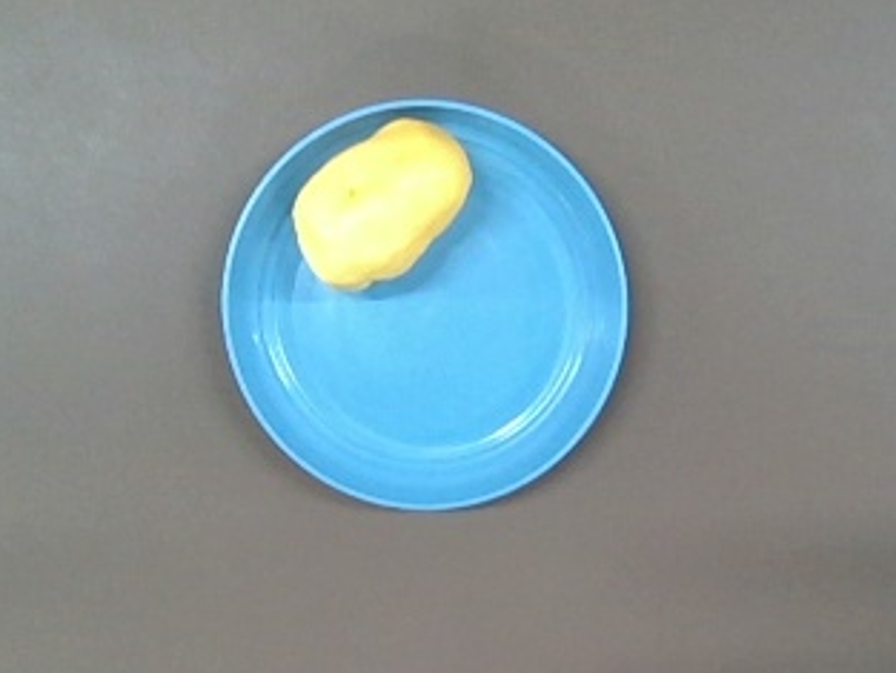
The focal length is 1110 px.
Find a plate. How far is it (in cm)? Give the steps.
Location: (439, 388)
Edges: (423, 101), (423, 508)
Span in the image = 508 - 101 = 407 px
Real span ≈ 20.0 cm
Depth = focal length × real span / span in the image = 1110 × 20.0 / 407 = 54.5 cm
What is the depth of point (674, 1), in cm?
54.3
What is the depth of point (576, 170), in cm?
55.6
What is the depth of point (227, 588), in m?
0.590
